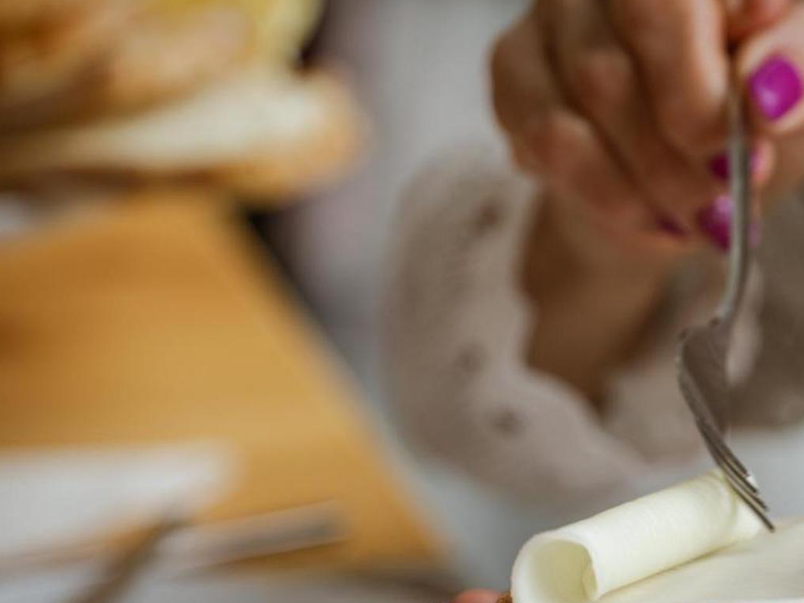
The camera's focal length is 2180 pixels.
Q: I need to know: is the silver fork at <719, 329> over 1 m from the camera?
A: No
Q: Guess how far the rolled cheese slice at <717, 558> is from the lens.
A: 0.450 m
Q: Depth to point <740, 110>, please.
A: 0.574 m
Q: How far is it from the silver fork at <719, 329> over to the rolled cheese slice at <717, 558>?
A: 0.082 m
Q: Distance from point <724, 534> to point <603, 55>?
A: 0.180 m
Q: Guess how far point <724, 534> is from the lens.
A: 0.457 m
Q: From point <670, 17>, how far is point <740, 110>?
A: 0.031 m
